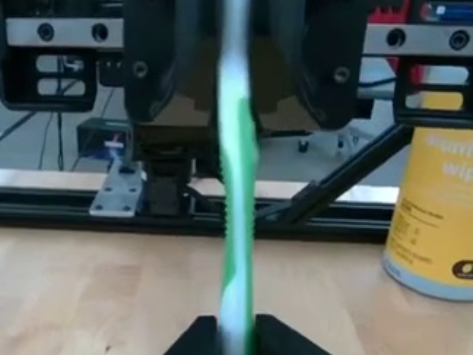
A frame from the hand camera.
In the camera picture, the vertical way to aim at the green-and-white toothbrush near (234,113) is up.
